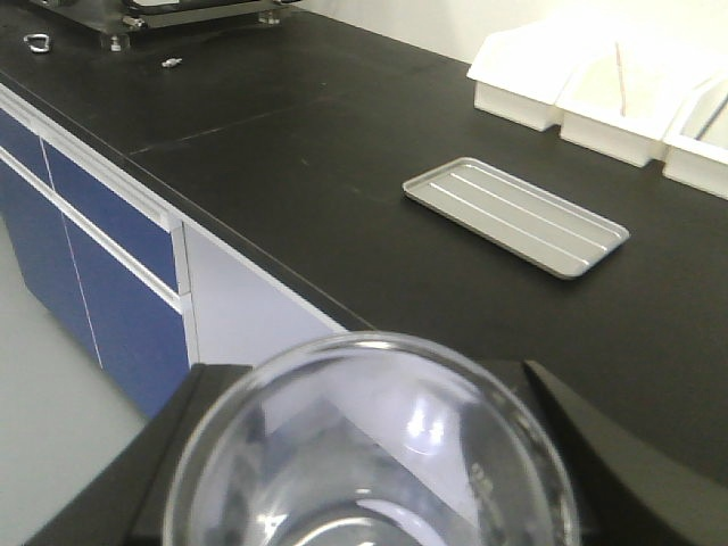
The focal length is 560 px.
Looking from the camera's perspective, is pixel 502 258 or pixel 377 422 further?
pixel 502 258

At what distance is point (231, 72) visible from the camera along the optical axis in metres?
1.023

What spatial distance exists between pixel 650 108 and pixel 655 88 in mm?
32

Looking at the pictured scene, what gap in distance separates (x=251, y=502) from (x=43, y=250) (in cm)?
129.6

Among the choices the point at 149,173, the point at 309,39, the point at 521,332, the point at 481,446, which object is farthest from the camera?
the point at 309,39

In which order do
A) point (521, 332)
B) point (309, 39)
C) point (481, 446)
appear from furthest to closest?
point (309, 39) > point (521, 332) > point (481, 446)

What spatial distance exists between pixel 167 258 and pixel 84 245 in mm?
310

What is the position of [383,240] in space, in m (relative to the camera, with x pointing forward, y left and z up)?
(0.620, -0.023, 0.015)

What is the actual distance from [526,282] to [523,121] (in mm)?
425

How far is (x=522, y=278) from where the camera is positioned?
0.579 metres

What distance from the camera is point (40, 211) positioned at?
1.118 meters

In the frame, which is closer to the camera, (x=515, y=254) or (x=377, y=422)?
(x=377, y=422)

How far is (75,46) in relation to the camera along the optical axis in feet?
3.528

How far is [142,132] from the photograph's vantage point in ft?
2.669

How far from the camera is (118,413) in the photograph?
1286 mm

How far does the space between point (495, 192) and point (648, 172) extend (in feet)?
0.848

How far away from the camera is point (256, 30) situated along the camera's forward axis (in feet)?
4.154

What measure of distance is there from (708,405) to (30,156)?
108.5 centimetres

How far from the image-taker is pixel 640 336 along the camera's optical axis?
0.521 metres

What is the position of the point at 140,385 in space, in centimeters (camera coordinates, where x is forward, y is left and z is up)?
(113.7, 44.6, -26.3)

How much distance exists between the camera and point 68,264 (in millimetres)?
1133

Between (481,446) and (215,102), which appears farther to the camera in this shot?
(215,102)

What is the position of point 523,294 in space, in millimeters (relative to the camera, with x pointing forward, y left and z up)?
(558, -158, -40)
